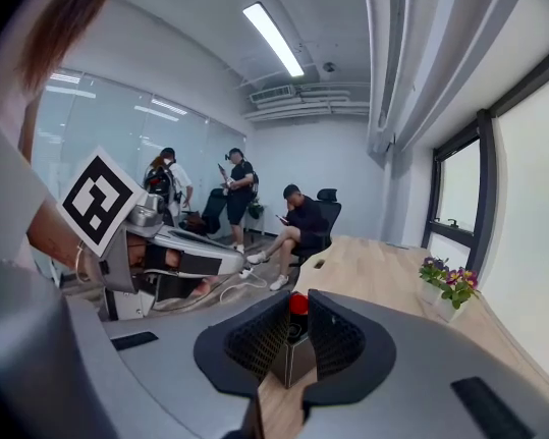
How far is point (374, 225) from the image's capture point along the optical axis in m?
2.390

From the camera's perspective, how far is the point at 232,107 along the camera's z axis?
285.3 centimetres

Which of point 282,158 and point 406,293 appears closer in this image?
point 406,293

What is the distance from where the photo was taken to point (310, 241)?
1.629 meters

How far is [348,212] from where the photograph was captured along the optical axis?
8.583 feet

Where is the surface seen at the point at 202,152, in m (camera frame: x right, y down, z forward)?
(-1.363, -1.223, 2.641)

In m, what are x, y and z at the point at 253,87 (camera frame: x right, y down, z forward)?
(-0.586, -2.986, 2.867)

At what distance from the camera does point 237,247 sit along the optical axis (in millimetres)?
2575

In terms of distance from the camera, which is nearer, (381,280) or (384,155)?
(381,280)

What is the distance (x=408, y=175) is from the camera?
1351mm

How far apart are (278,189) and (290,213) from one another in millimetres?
1600

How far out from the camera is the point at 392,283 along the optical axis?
1.481 ft

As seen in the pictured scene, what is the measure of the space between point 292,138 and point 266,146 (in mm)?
676

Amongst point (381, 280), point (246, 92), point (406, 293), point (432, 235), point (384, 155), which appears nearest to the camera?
point (406, 293)

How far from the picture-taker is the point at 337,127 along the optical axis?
99.78 inches

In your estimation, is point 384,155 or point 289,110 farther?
point 289,110

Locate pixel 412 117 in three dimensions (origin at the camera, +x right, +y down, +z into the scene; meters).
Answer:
(1.351, -1.050, 0.999)

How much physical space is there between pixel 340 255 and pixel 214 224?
86.95 inches

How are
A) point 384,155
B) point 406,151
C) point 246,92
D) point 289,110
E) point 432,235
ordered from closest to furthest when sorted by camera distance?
point 432,235 < point 406,151 < point 384,155 < point 289,110 < point 246,92

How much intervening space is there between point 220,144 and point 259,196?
141.5cm

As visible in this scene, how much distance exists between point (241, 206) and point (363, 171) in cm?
219.7

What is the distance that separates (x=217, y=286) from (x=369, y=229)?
100.25 inches

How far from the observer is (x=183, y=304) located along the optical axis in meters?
1.275
